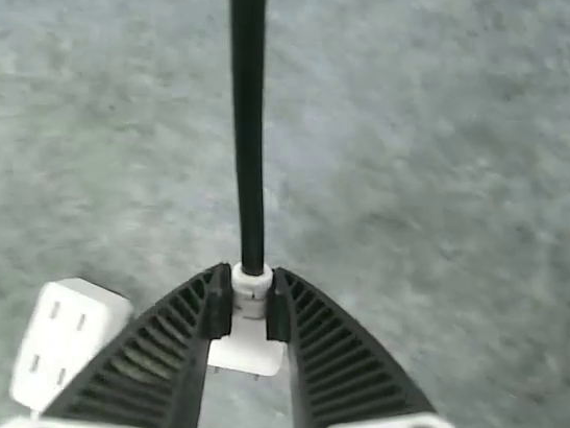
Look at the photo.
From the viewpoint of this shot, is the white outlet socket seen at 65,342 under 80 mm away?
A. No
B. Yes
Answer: A
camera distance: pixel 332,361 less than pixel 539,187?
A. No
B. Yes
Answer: B
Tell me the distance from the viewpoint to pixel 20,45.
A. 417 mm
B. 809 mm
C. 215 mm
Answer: C
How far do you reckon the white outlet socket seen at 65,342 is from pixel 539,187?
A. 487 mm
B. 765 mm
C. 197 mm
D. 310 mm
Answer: C
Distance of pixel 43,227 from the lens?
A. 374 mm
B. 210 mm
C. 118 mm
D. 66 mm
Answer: B
